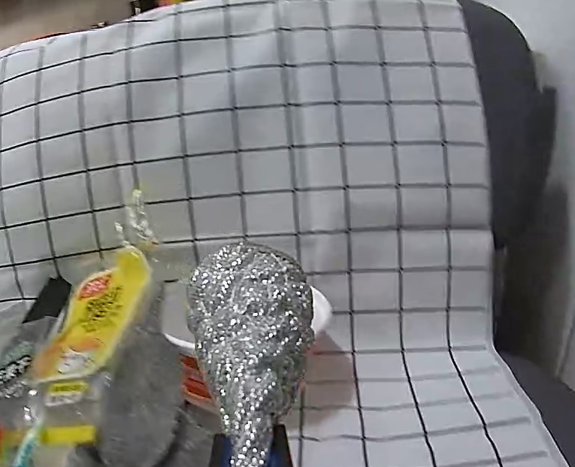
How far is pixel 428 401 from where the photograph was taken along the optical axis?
1.115ft

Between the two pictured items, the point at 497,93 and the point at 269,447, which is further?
the point at 497,93

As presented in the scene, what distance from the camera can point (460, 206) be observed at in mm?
404

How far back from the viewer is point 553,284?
0.522 metres

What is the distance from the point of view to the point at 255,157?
408 millimetres

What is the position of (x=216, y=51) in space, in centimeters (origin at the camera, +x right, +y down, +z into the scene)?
(-6.1, -17.2, 40.6)

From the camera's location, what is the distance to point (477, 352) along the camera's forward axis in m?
0.404

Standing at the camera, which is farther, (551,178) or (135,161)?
(551,178)

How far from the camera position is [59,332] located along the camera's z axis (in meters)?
0.300

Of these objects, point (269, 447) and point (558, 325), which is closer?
point (269, 447)

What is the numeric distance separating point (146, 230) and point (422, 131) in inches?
10.42

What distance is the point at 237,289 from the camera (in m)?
0.141

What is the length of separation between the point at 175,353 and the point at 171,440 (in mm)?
68

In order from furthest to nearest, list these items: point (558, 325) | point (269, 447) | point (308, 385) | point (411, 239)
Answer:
point (558, 325) → point (411, 239) → point (308, 385) → point (269, 447)

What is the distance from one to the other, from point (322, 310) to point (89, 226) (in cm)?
22.7

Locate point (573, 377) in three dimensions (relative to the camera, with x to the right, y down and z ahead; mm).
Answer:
(349, 151, 462)

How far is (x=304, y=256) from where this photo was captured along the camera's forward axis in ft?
1.375

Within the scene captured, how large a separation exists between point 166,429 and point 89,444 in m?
0.046

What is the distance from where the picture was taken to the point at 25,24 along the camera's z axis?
792mm

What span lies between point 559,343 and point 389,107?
359 millimetres

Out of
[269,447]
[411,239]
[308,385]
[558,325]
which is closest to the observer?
[269,447]

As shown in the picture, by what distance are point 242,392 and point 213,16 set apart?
396 mm

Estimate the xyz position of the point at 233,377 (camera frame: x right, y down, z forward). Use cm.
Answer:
(-1.4, 3.7, 11.4)
